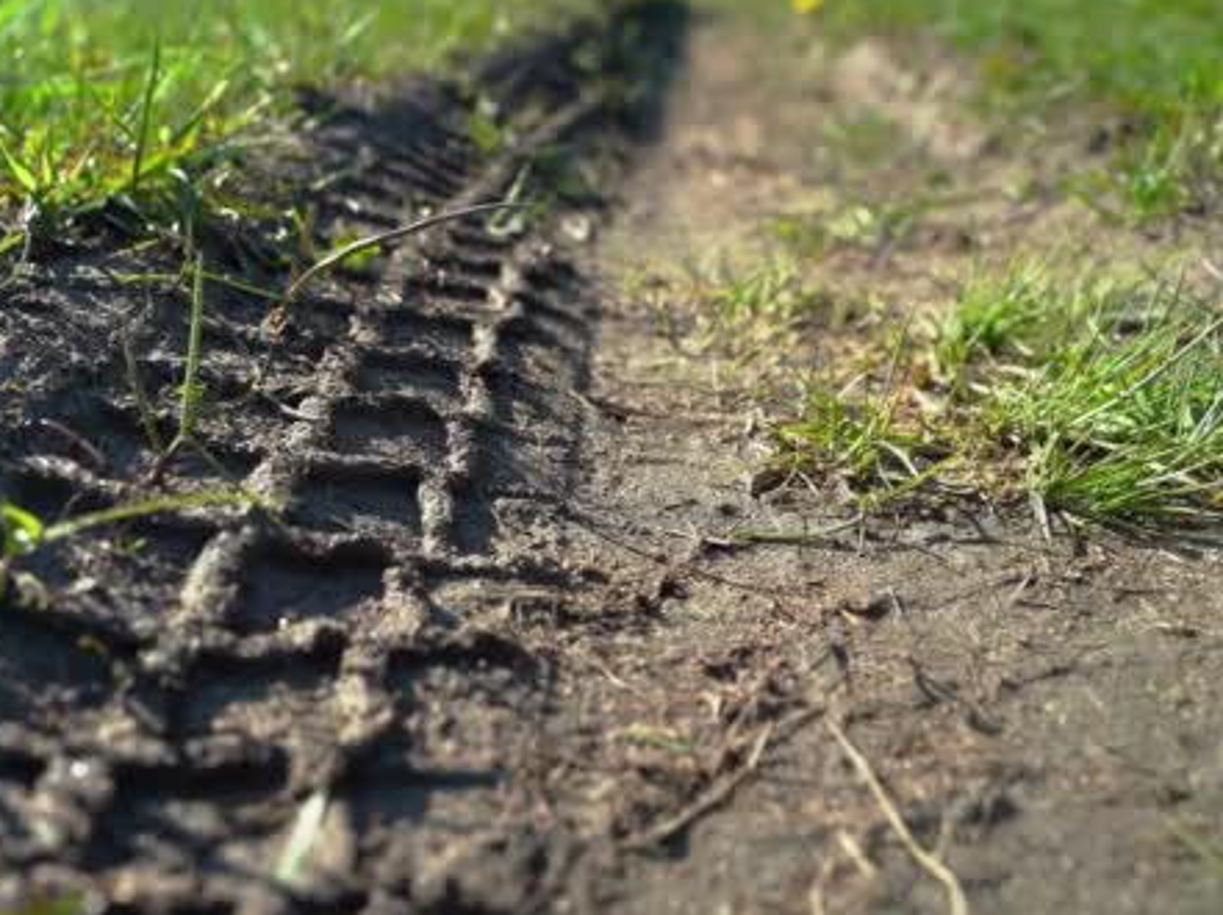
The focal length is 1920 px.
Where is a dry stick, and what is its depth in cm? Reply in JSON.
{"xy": [719, 786], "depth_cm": 47.1}
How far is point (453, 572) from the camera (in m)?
0.537
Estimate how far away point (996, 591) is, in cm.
55.7
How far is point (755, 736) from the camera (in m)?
0.486
